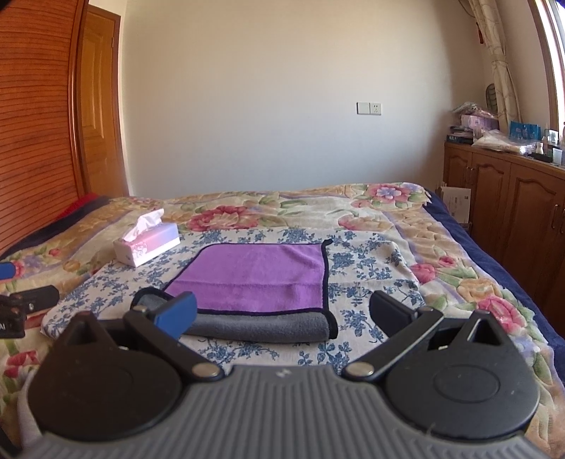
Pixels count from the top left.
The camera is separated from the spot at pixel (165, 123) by 1606 mm.
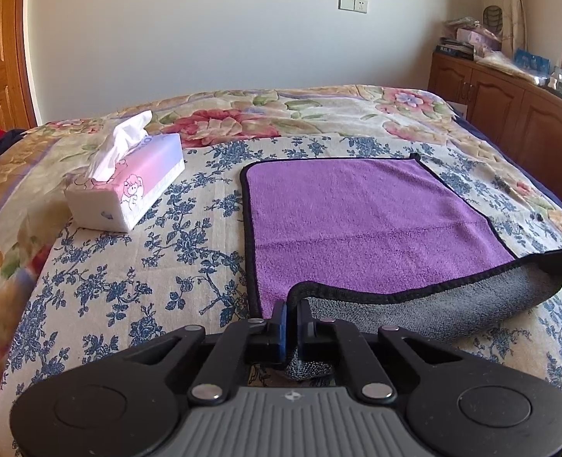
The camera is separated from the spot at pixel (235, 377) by 66 mm.
